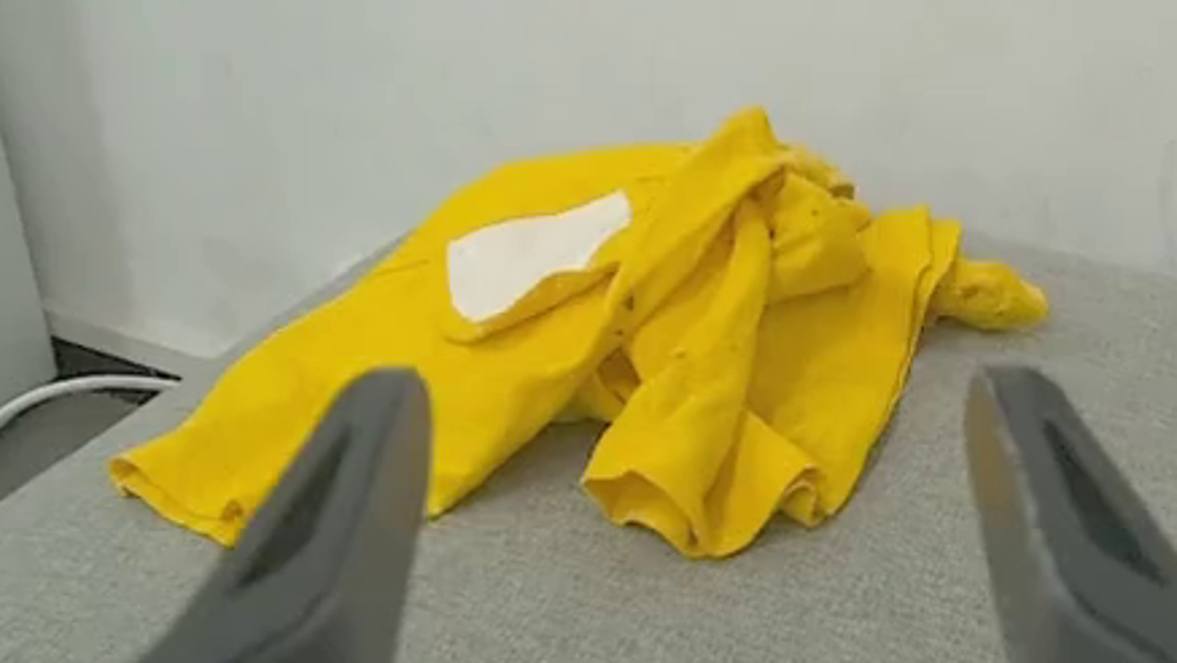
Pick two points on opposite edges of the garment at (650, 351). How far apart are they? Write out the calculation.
Real size ≈ 28.2 cm
Opposite edges: (115, 472), (1011, 271)
Size in pixels = sqrt((1011 - 115)^2 + (472 - 271)^2) = 918 px
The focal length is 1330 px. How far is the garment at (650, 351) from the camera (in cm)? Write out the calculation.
Depth = focal length * real size / size in pixels = 1330 * 28.2 / 918 = 40.9 cm
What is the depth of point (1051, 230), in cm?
69.8
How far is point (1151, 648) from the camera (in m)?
0.07
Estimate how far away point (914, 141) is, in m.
0.71
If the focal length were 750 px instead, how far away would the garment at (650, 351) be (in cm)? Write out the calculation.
Depth = focal length * real size / size in pixels = 750 * 28.2 / 918 = 23.0 cm
